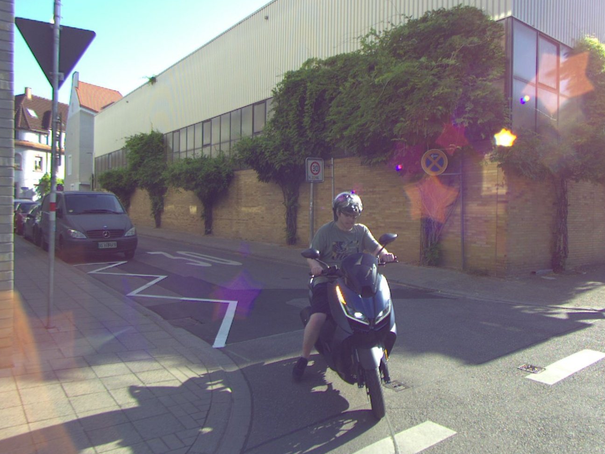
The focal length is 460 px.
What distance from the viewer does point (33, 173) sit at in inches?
2214

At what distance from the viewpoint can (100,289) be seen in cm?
778

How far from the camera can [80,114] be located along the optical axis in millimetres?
43175

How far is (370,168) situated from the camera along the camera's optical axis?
1318cm

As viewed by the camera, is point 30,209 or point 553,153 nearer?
point 553,153

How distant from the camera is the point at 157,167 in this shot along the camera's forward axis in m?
25.2

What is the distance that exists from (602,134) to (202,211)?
15.8m

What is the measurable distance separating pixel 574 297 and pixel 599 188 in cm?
575

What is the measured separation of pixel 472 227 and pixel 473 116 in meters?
2.44

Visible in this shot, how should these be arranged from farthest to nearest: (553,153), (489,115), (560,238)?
(560,238) → (553,153) → (489,115)

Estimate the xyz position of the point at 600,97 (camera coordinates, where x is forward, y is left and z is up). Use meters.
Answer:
(12.08, -7.81, 3.28)

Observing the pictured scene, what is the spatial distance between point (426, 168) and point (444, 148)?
572mm

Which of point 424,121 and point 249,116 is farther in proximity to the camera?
point 249,116

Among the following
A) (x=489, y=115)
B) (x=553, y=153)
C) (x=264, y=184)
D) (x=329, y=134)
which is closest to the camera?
(x=489, y=115)

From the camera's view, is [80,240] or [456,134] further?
[80,240]

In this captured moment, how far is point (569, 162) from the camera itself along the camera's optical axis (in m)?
10.7

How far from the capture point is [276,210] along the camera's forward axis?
56.0ft

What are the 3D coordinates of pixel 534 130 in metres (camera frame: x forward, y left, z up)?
(10.17, -5.10, 2.04)

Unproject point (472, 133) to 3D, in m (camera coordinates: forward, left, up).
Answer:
(9.99, -3.69, 1.96)

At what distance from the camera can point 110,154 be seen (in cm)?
3488

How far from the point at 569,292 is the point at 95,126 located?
38387 millimetres

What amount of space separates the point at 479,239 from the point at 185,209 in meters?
16.6

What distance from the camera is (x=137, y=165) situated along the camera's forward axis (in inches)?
1029
